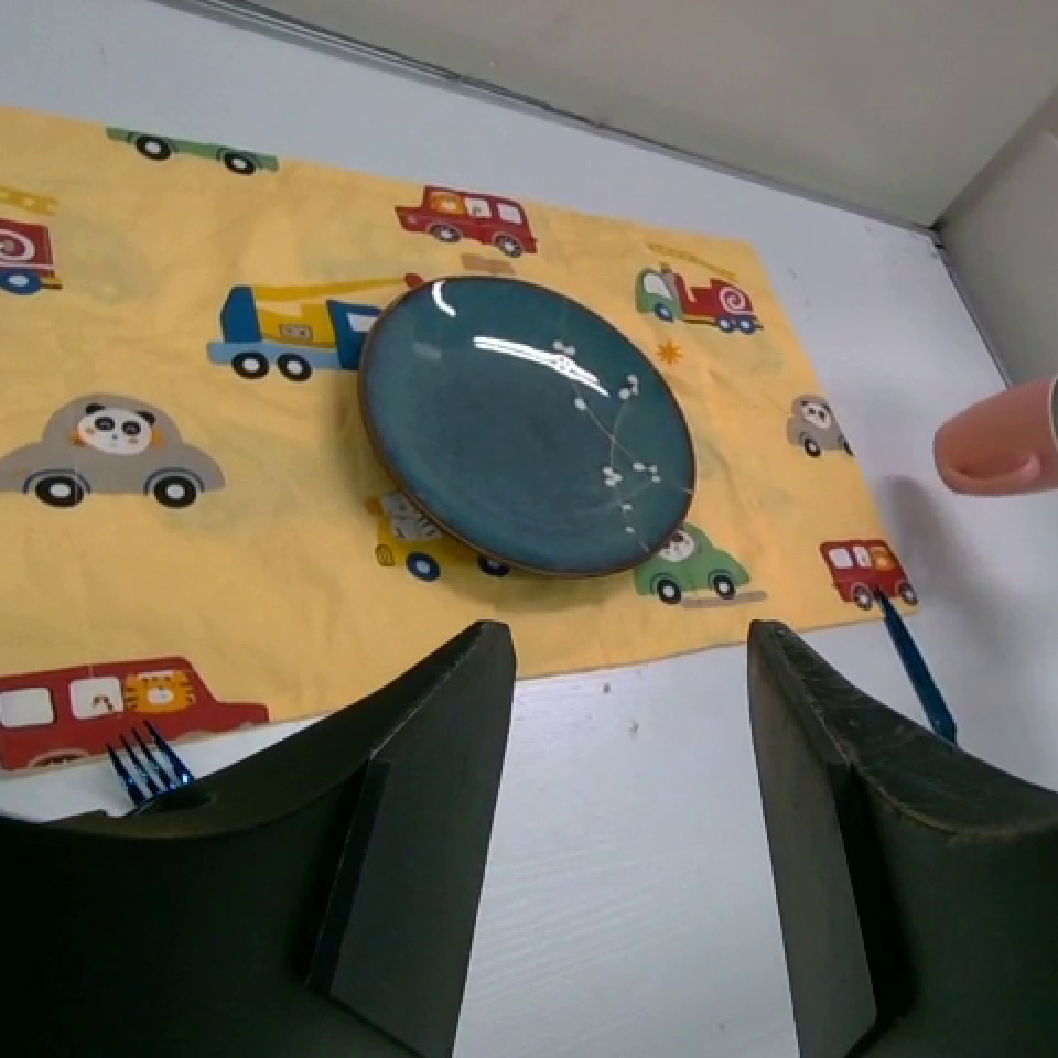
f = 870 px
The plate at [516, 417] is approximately 21 centimeters in width.
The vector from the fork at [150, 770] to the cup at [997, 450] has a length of 54 centimeters.
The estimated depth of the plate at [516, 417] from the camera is 53 centimeters.
